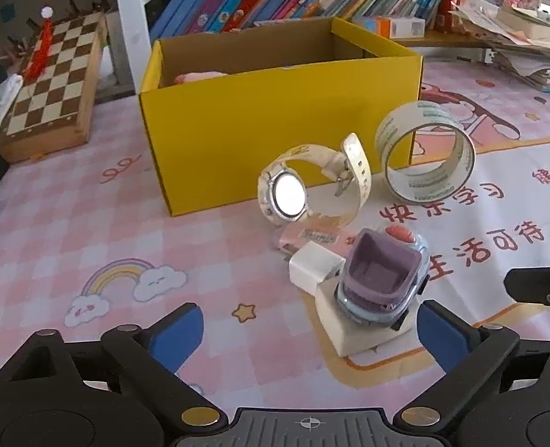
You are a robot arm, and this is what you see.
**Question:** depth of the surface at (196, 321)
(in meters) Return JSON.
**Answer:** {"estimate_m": 0.13}

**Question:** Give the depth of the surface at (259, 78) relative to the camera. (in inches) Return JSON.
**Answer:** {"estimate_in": 10}

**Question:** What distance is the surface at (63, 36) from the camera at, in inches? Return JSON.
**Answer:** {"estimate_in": 20}

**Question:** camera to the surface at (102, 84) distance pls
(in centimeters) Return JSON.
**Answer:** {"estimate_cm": 62}

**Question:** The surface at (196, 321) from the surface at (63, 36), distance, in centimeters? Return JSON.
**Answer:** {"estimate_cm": 61}

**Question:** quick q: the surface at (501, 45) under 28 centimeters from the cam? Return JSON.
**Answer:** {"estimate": false}

